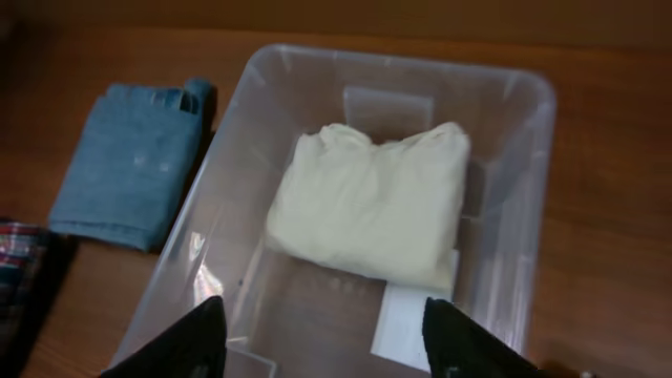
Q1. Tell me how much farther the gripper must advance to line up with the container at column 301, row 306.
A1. About 22 cm

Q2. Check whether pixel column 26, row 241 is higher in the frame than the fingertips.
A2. Yes

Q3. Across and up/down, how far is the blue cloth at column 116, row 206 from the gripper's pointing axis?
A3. Left 27 cm / down 12 cm

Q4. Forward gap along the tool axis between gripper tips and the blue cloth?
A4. About 30 cm

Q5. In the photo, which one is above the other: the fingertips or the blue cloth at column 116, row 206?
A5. The blue cloth at column 116, row 206

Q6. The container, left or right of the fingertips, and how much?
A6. Left 4 cm

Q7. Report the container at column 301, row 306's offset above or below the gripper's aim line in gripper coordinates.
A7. Down 21 cm

